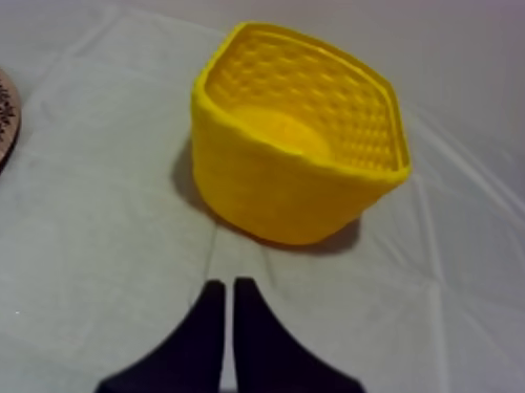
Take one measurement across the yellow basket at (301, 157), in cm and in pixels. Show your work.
Real size ≈ 15.8 cm
Edge pixels: (193, 90), (391, 189)
Size in the image = √((391 - 193)² + (189 - 90)²) = 221 px
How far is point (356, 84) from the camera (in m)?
0.429
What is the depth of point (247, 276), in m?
0.317
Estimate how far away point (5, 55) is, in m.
0.417
